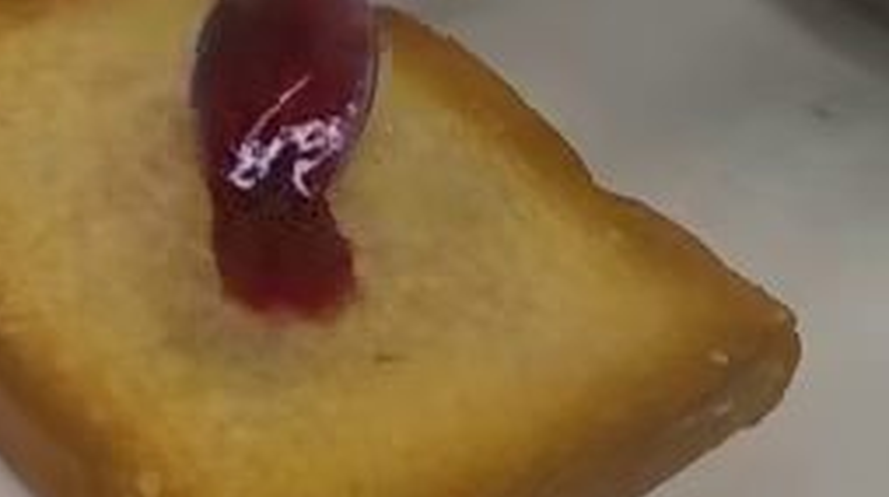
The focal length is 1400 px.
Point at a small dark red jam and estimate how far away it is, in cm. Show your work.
Position in the image: (285, 50)
Edge pixels: (197, 110), (357, 126)
Size in the image = sqrt((357 - 197)^2 + (126 - 110)^2) = 161 px
Physical size ≈ 2.3 cm
Depth = focal length * physical size / size in the image = 1400 * 2.3 / 161 = 20.0 cm
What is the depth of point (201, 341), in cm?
18.9
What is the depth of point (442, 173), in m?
0.221
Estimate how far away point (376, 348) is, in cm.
19.2
